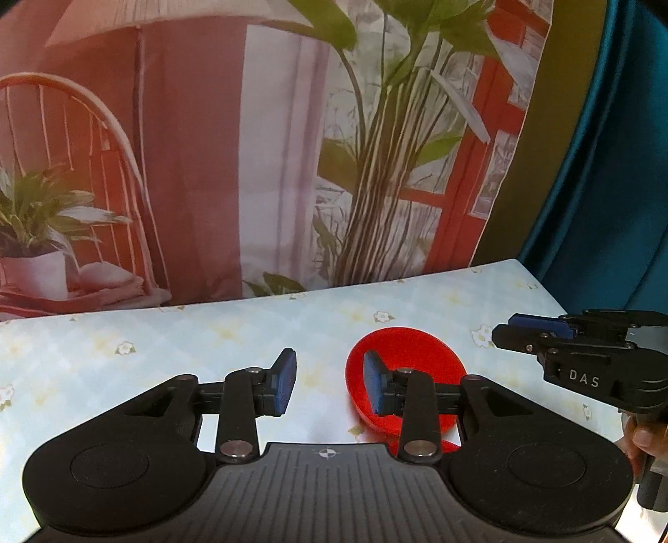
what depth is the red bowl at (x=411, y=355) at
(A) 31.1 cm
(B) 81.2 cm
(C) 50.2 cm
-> (A)
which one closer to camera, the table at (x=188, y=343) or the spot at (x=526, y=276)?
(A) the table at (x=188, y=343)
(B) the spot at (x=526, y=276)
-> (A)
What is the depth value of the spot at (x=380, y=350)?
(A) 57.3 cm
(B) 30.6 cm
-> (B)
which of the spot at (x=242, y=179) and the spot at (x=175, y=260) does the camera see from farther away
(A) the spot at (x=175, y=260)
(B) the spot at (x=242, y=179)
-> (A)
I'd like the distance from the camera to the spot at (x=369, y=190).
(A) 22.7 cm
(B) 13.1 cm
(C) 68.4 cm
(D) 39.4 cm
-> (D)
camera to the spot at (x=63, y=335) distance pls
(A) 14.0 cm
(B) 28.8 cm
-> (B)
